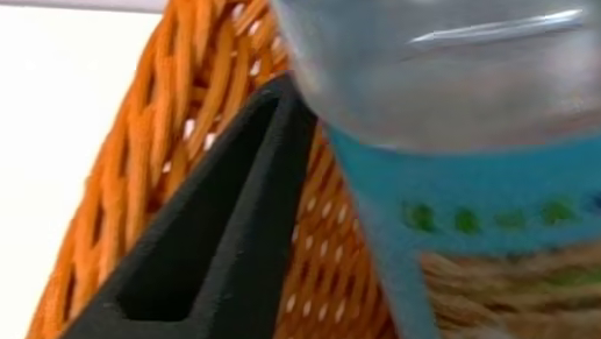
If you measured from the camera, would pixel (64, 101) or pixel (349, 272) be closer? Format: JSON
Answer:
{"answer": "pixel (349, 272)"}
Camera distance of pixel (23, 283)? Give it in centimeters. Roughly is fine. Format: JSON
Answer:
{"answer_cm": 26}
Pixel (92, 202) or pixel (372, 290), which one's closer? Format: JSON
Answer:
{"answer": "pixel (92, 202)"}
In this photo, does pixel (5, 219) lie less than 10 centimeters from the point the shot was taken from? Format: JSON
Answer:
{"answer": false}
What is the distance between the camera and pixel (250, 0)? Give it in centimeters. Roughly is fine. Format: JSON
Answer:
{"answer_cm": 16}
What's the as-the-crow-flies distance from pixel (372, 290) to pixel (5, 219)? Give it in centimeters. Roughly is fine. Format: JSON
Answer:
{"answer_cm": 14}
